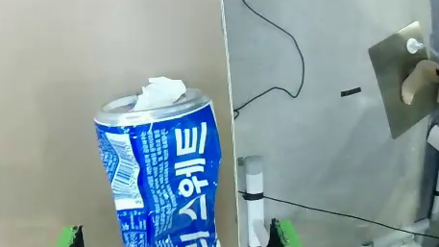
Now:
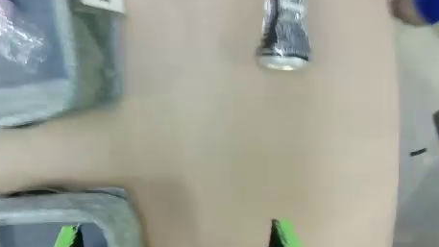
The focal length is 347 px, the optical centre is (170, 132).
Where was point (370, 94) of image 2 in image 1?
out of view
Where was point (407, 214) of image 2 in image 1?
[339, 165]
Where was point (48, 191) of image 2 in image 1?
out of view
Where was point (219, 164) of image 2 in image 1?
out of view
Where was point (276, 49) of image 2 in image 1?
out of view
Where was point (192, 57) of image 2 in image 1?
out of view
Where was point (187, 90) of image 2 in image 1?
out of view
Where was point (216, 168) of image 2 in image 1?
out of view
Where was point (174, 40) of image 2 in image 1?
out of view
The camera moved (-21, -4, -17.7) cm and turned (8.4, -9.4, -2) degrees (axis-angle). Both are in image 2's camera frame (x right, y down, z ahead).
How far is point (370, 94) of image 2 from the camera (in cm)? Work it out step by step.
In image 1: out of view, so can't triangulate
Estimated depth ≈ 33.9 cm
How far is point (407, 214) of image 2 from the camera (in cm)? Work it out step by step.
In image 1: (339, 165)
Lens distortion: too large to triangulate
Estimated depth ≈ 119.8 cm
